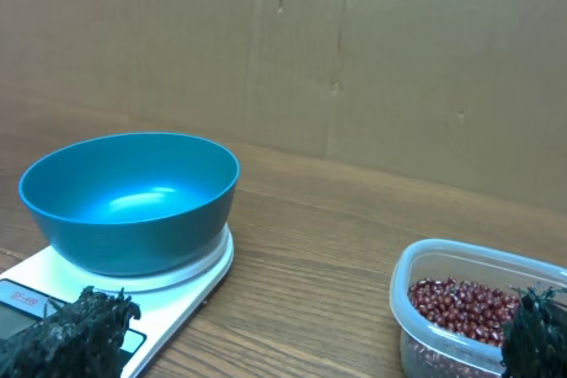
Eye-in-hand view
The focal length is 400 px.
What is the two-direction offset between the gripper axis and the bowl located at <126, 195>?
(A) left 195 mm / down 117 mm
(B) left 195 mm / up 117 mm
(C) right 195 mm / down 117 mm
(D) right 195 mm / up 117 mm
A
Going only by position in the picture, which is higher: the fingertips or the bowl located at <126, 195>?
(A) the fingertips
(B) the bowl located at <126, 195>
B
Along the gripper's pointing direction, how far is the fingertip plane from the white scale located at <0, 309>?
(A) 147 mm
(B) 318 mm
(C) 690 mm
A
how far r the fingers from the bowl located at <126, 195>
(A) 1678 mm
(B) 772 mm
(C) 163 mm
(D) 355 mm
D
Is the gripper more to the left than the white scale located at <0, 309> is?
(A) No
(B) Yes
A
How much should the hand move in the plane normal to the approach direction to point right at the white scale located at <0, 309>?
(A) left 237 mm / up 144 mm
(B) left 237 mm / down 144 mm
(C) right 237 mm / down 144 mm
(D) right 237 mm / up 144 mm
B
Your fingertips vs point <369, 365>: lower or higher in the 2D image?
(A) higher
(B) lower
A
